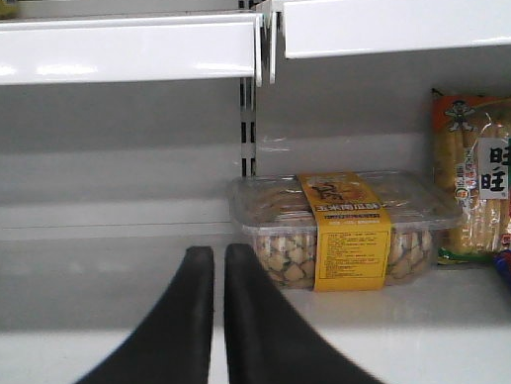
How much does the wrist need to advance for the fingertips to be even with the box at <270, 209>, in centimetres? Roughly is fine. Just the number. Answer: 38
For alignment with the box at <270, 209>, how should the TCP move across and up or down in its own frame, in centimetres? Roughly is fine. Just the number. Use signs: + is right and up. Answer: +6, -17
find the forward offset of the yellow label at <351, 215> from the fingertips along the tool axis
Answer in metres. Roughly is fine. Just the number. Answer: 0.34
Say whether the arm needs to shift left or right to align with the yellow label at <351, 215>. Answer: right
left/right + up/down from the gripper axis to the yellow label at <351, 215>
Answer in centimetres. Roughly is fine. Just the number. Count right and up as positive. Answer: +14, -16
